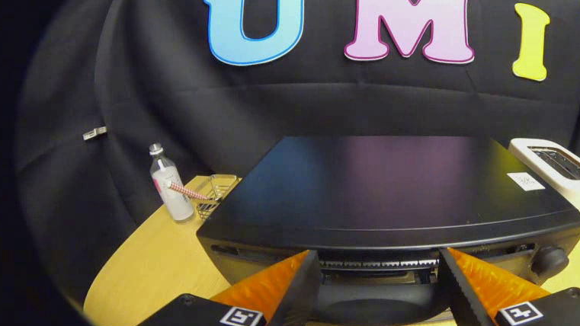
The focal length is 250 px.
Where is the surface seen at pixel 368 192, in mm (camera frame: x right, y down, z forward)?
(62, 28, 192)

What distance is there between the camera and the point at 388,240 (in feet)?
0.46

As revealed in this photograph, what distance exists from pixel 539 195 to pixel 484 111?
56.4cm

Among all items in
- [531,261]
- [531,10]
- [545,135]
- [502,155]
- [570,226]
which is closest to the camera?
[570,226]

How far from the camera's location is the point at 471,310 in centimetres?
6.1

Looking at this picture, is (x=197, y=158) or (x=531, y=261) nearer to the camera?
(x=531, y=261)

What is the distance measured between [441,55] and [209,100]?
2.149ft

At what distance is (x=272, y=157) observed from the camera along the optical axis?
28.4cm

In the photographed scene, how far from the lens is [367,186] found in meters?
0.20

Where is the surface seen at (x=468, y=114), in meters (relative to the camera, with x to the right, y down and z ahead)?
(0.486, -0.159, 0.553)

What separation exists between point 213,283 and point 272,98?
0.52 metres

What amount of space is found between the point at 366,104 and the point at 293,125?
20.8cm

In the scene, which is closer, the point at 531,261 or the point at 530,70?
the point at 531,261

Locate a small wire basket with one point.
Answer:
(216, 192)

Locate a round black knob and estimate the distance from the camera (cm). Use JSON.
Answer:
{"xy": [550, 263], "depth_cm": 9.9}

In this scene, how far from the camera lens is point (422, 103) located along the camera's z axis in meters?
0.57

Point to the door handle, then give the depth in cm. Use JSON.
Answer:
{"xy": [372, 306], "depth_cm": 11.4}

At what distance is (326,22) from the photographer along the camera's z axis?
0.55m

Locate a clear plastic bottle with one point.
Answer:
(170, 183)

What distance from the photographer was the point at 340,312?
12.1 cm

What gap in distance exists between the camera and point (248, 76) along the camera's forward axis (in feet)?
2.11

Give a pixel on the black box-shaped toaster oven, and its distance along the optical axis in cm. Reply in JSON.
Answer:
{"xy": [383, 192], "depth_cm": 18.9}

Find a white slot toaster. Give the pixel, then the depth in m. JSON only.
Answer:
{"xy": [562, 174], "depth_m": 0.195}
